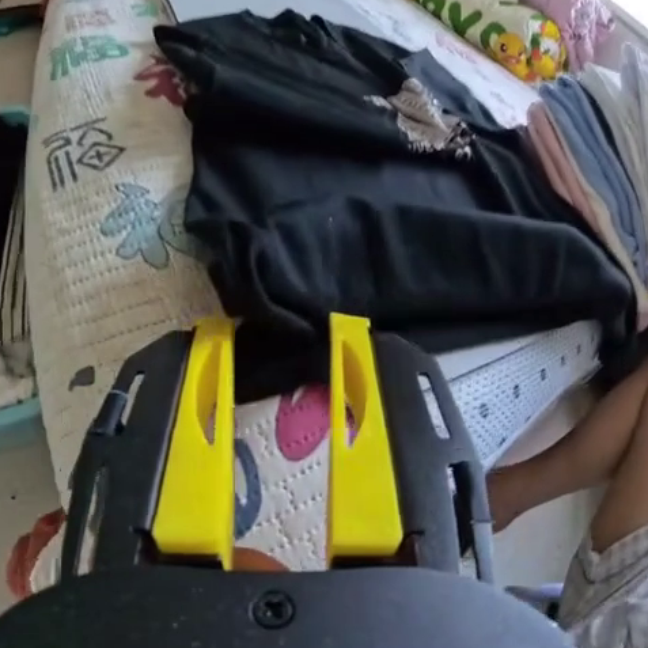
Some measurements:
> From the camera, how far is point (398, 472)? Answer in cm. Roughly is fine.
About 7 cm.
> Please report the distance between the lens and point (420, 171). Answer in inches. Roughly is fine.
It's 14 in away.
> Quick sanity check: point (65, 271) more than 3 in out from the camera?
Yes.
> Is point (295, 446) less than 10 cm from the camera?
No.
